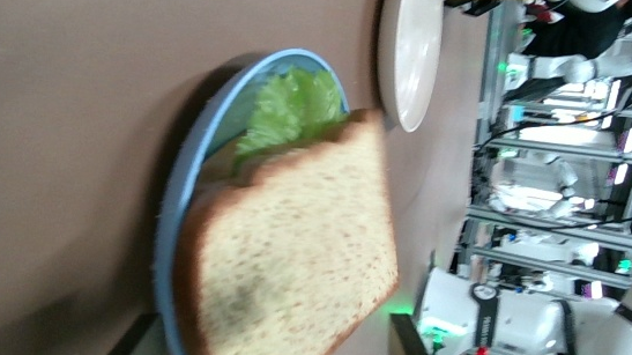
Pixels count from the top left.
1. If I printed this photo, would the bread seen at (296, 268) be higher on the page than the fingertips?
Yes.
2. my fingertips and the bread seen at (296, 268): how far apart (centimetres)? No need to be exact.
Looks like 5 centimeters.
